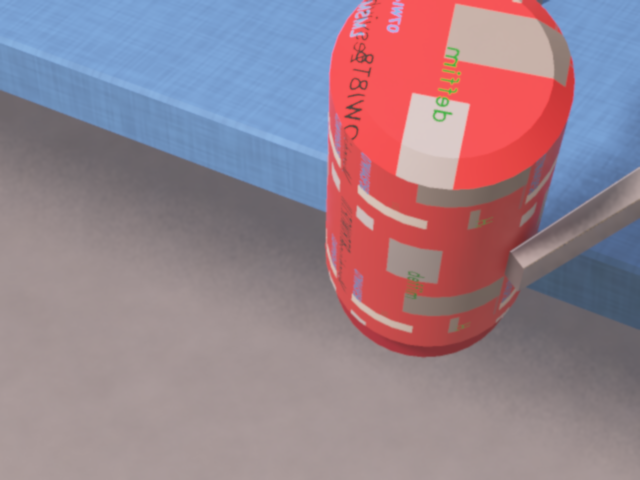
The spot at (564,260) lies at roughly 610 mm from the camera.
The jar at (439,162) lies at roughly 534 mm from the camera.
The spot at (344,329) lies at roughly 1743 mm from the camera.
The spot at (582,460) lies at roughly 1623 mm from the camera.
The spot at (506,206) lies at roughly 557 mm from the camera.
The spot at (419,268) lies at roughly 591 mm from the camera.
distance from the jar at (439,162) to the spot at (564,260) is roughly 89 mm
